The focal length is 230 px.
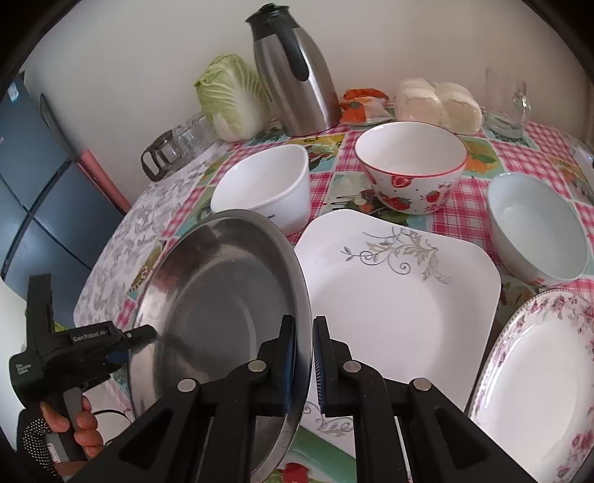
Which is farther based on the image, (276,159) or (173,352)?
(276,159)

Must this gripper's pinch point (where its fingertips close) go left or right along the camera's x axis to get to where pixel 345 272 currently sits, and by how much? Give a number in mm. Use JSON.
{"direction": "right", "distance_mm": 37}

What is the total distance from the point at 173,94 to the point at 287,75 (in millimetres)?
527

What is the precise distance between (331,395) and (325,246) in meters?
0.14

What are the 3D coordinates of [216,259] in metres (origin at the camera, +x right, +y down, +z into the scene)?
(-0.073, -0.002, 0.189)

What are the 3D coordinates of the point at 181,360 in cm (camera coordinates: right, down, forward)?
(-11.0, 9.1, 17.7)

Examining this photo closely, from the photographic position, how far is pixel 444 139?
0.18m

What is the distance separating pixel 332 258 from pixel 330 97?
33.1 centimetres

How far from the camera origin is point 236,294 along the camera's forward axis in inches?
6.74

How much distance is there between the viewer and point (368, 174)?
0.620 ft

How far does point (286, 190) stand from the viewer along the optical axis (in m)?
0.19

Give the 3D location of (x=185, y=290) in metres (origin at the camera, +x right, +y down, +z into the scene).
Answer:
(-0.115, 0.028, 0.205)

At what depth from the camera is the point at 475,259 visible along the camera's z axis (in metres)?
0.13

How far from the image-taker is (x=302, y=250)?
19.5cm

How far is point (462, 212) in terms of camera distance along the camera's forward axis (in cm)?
18.8

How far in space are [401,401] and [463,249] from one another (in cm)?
12.9

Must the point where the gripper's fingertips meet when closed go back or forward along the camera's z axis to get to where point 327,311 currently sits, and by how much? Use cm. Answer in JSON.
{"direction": "forward", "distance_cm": 4.8}

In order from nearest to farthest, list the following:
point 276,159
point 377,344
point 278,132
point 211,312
1. point 377,344
2. point 211,312
3. point 276,159
4. point 278,132

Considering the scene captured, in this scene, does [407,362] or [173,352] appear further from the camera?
[173,352]

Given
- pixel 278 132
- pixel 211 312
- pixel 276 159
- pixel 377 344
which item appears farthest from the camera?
pixel 278 132

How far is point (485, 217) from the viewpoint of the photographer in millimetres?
175

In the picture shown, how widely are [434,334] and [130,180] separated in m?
1.51

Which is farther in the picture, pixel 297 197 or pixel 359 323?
pixel 297 197

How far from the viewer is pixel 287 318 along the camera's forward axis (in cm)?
11.1

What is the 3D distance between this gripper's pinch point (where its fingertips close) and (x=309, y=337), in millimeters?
33

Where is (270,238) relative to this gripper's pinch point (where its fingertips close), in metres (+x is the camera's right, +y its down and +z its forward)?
(-0.020, -0.051, 0.012)

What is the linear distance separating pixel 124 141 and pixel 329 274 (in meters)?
1.20
